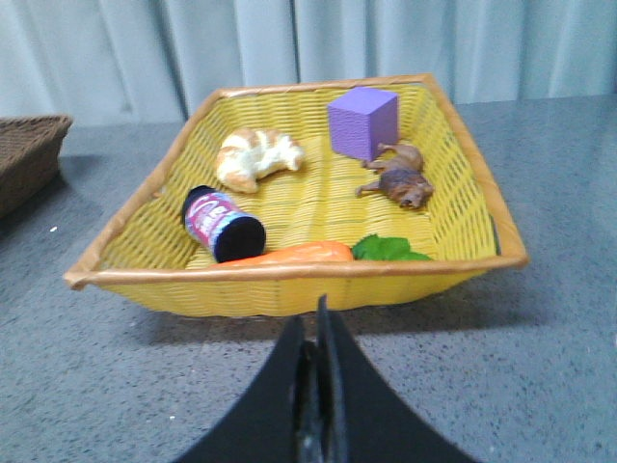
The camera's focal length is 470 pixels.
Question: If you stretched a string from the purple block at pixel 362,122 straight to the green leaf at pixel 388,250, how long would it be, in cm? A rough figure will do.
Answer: Around 23 cm

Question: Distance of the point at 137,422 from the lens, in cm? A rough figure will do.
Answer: Around 28 cm

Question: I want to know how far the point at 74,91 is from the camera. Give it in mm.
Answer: Around 783 mm

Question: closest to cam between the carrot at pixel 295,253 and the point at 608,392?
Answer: The point at 608,392

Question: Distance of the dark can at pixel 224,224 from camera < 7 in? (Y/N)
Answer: N

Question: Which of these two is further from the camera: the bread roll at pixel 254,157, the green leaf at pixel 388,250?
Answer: The bread roll

